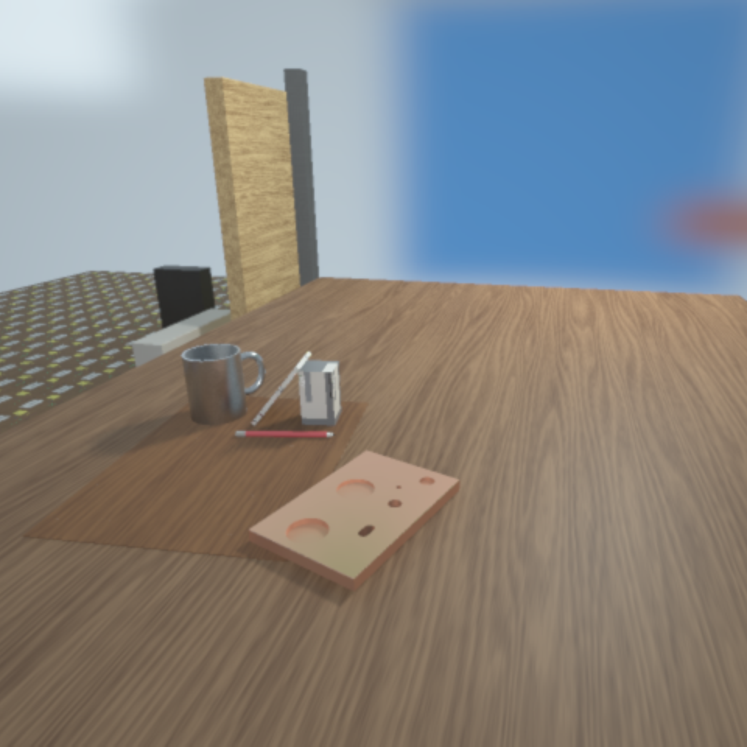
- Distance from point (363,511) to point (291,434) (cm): 20.8
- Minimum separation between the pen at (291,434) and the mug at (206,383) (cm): 4.2
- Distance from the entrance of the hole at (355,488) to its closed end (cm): 0.4
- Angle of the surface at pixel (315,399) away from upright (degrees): 0
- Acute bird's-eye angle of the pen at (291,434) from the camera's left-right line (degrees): 5
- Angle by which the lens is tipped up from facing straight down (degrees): 70
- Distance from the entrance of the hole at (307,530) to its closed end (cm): 0.6
